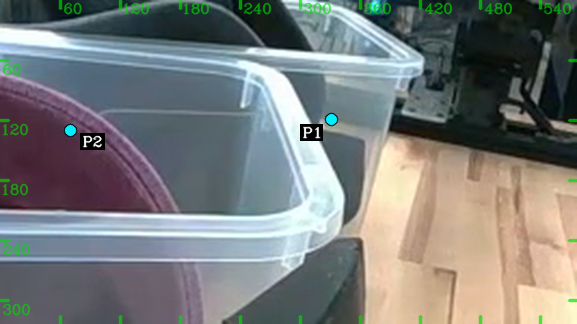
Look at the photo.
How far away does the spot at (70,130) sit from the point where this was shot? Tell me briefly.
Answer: Around 9.9 in.
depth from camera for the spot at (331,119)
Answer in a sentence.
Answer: The depth is 17.5 in.
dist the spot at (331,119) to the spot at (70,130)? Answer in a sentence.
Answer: I'd say 8.6 in.
